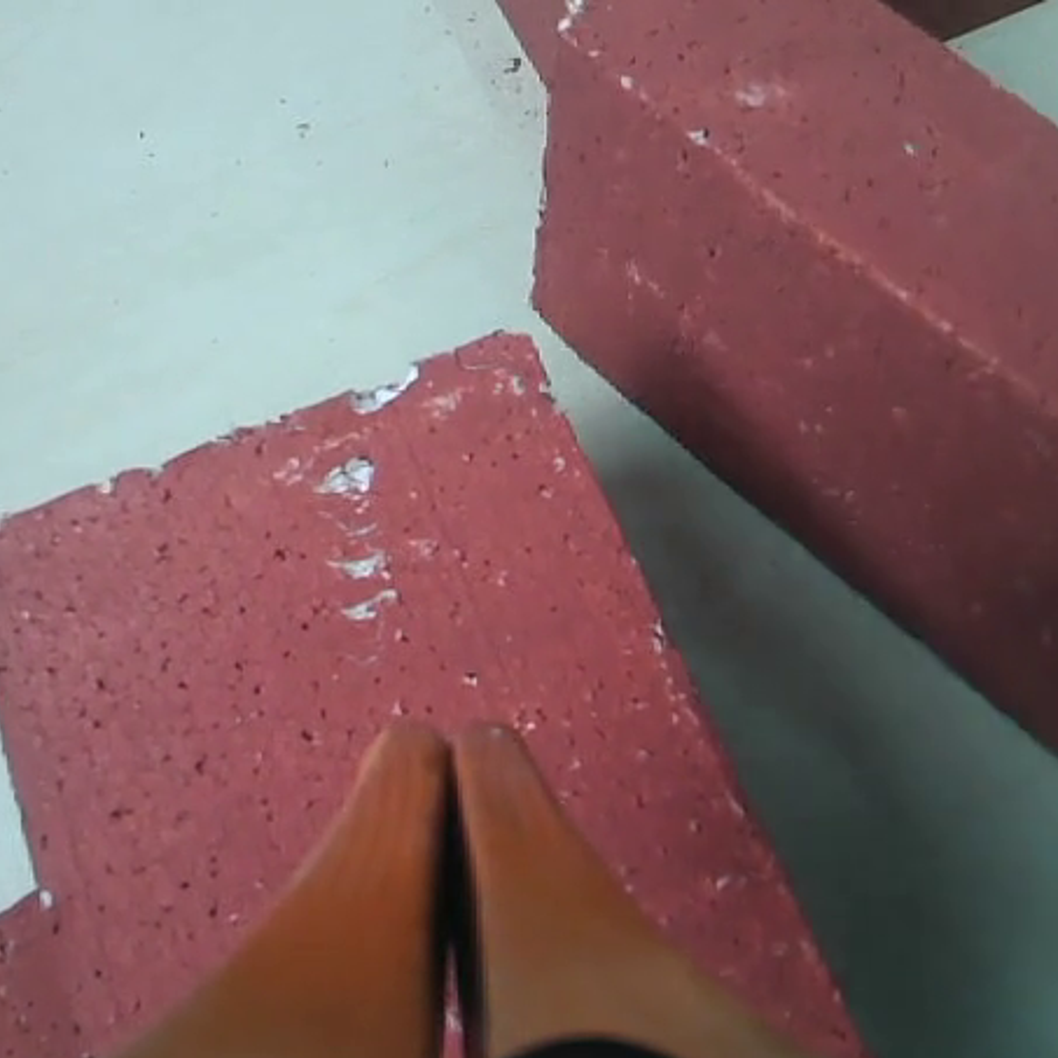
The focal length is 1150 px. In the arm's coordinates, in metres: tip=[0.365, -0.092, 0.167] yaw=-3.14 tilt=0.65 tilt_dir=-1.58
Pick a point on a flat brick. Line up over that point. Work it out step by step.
Flat brick: pixel (232, 655)
Spot straight below the gripper: (434, 834)
Error right in the picture ≈ -0.038 m
Error up in the picture ≈ 0.030 m
Picture right, in the arm's axes = (cos(yaw), sin(yaw)) = (cos(-3.14), sin(-3.14)) = (-1.000, -0.002)
Picture up, in the arm's axes = (-sin(yaw), cos(yaw)) = (0.002, -1.000)
Move = error right * picture right + error up * picture up = -0.038 * (-1.000, -0.002) + 0.030 * (0.002, -1.000) = (0.038, -0.030) m
New position = tip + move = (0.365, -0.092) + (0.038, -0.030) = (0.403, -0.122) m
Length of the move = sqrt(0.038^2 + (-0.030)^2) = 0.048 m
Already lined up (within 0.02 m)? 0.048 >= 0.02, so no
